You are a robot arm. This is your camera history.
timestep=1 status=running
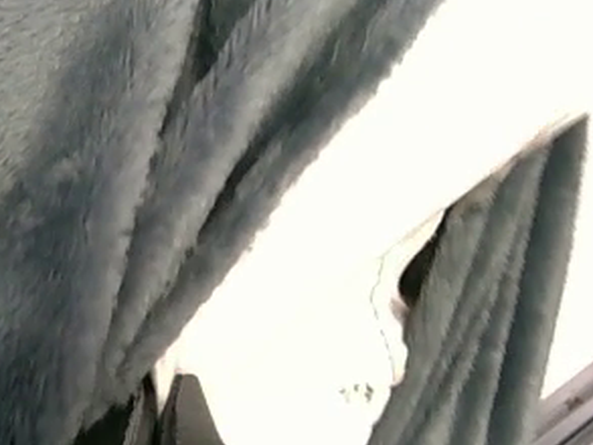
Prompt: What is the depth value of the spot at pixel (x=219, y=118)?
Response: 141 mm

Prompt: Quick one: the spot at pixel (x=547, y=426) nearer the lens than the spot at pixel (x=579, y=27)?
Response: no

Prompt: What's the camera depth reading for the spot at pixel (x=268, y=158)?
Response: 148 mm

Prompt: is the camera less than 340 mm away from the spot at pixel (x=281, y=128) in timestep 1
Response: yes

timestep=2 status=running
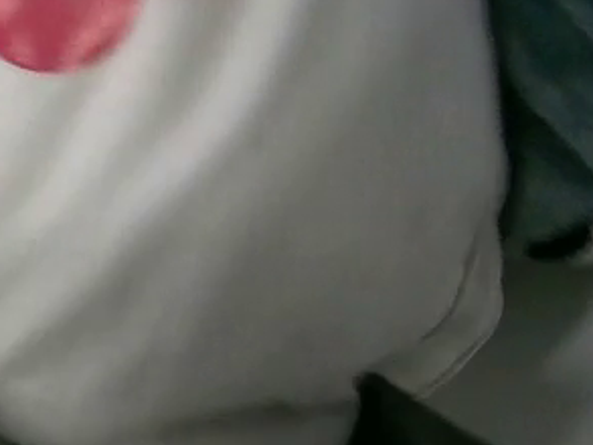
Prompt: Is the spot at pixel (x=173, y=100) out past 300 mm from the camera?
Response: no

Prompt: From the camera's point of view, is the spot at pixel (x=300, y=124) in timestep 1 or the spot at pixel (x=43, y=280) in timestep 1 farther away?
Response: the spot at pixel (x=300, y=124) in timestep 1

